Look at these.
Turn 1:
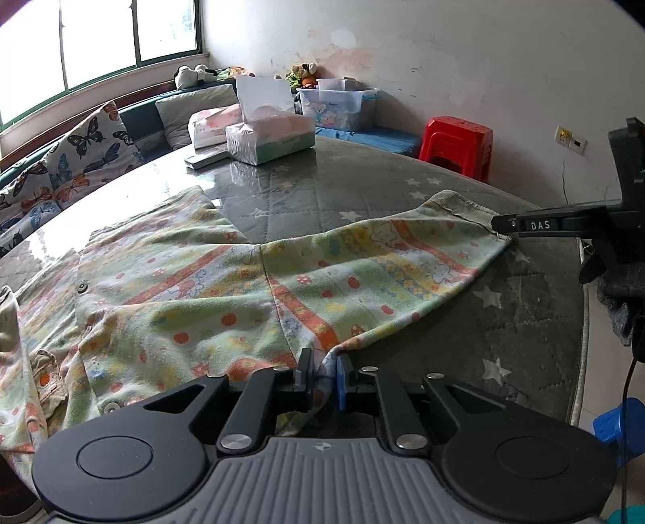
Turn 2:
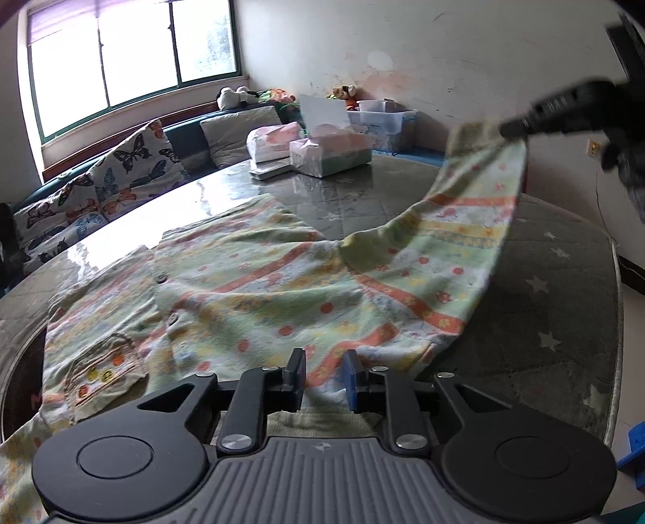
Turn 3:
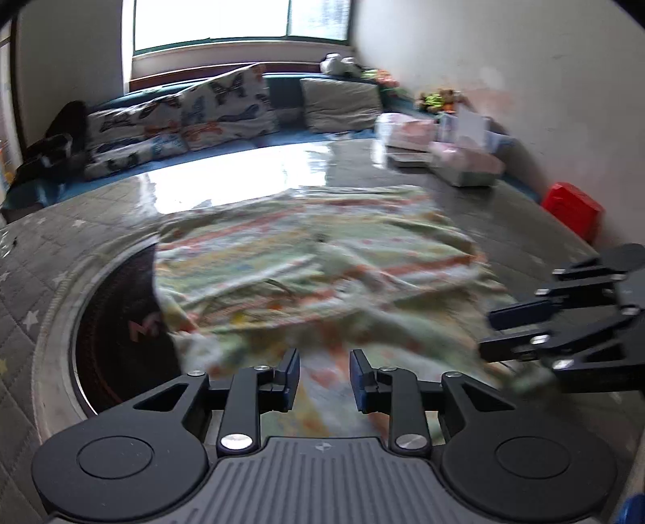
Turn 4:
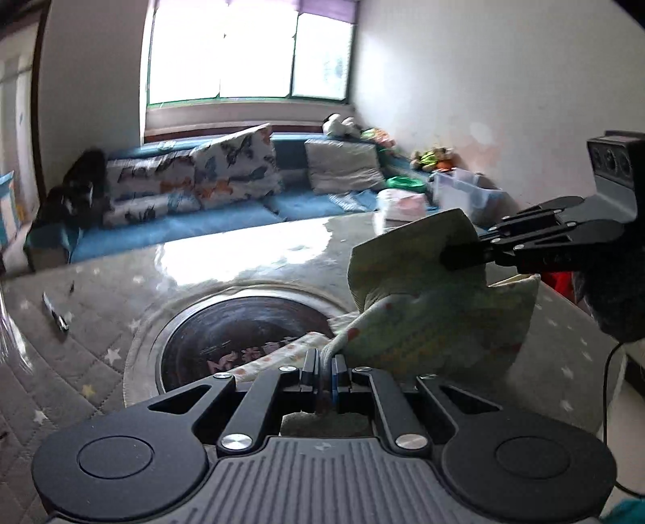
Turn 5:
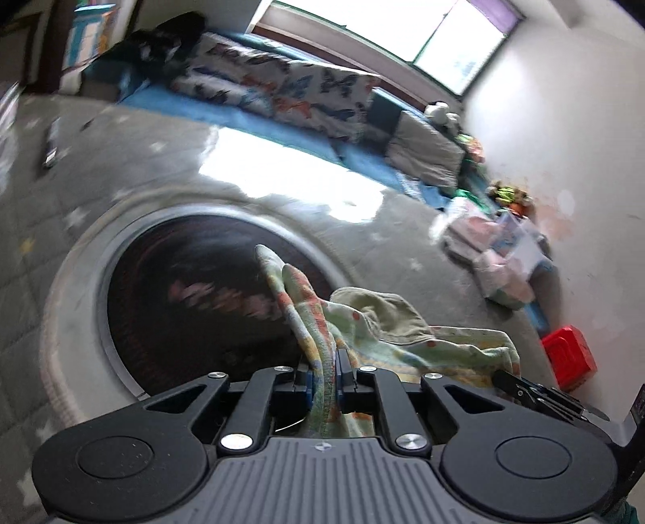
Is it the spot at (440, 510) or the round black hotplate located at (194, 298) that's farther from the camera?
the round black hotplate located at (194, 298)
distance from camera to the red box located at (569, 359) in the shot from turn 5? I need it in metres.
about 1.005 m
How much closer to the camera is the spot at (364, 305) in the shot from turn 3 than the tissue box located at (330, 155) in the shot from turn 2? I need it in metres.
0.214 m
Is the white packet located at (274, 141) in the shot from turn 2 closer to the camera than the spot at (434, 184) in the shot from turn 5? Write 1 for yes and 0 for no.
1
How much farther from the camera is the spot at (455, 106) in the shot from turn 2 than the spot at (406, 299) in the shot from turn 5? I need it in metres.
0.977 m
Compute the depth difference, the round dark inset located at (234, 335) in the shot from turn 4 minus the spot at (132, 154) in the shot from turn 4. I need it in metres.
about -1.101 m
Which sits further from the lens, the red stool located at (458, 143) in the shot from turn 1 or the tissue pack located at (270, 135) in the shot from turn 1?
the red stool
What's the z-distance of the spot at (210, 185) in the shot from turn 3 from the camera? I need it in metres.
about 0.380 m
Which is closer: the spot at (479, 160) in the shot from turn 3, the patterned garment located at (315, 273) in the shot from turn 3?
the patterned garment located at (315, 273) in the shot from turn 3
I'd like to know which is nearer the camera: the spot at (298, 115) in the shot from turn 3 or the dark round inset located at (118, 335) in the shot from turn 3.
the dark round inset located at (118, 335) in the shot from turn 3
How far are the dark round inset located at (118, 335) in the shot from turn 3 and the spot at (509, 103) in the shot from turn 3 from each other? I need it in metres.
about 2.024 m
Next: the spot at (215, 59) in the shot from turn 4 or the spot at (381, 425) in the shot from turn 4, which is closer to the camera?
the spot at (381, 425) in the shot from turn 4
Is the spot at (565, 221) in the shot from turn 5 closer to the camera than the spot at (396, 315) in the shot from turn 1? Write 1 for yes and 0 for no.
0
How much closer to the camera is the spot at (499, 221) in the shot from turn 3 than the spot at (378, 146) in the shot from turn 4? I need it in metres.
1.859 m
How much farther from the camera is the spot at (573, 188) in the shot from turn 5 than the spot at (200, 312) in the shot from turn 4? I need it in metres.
0.968 m
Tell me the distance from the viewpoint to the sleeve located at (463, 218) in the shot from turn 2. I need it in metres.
about 0.254 m
